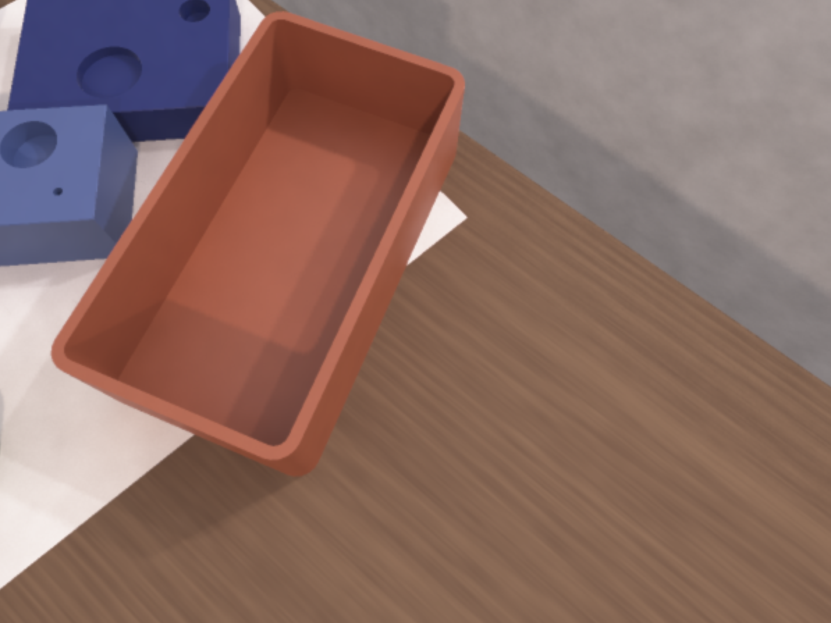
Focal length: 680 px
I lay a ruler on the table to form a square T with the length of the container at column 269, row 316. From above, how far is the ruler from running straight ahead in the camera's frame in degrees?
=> 68 deg.
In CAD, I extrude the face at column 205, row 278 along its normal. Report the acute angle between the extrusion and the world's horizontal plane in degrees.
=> 90 deg.
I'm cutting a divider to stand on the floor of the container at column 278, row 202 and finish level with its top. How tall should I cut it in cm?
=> 5.5 cm.
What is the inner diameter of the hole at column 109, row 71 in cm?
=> 3.4 cm.
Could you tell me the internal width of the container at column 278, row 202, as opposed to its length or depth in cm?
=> 9.8 cm.
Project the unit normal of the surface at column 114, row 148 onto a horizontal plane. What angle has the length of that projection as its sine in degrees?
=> 90 deg.
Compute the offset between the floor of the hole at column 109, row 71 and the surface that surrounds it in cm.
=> 0.7 cm.
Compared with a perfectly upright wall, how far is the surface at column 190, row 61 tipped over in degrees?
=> 90 deg.
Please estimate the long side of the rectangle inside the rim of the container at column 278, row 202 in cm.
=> 18.8 cm.
